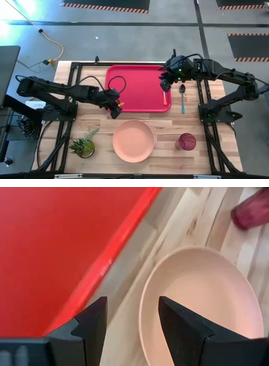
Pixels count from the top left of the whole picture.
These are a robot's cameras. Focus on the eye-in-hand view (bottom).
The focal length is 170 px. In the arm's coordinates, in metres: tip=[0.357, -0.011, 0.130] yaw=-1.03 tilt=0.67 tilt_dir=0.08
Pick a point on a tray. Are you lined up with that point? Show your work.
Tray: pixel (32, 249)
Spot straight below the gripper: (94, 311)
Error right in the picture ≈ -0.091 m
Error up in the picture ≈ 0.084 m
Picture right, in the arm's axes = (cos(yaw), sin(yaw)) = (cos(-1.03), sin(-1.03)) = (0.515, -0.857)
Picture up, in the arm's axes = (-sin(yaw), cos(yaw)) = (0.857, 0.515)
Move = error right * picture right + error up * picture up = -0.091 * (0.515, -0.857) + 0.084 * (0.857, 0.515) = (0.025, 0.121) m
New position = tip + move = (0.357, -0.011) + (0.025, 0.121) = (0.382, 0.110) m
Distance to move = sqrt(0.025^2 + 0.121^2) = 0.124 m
Lined up (within 0.02 m)? 0.124 >= 0.02, so no
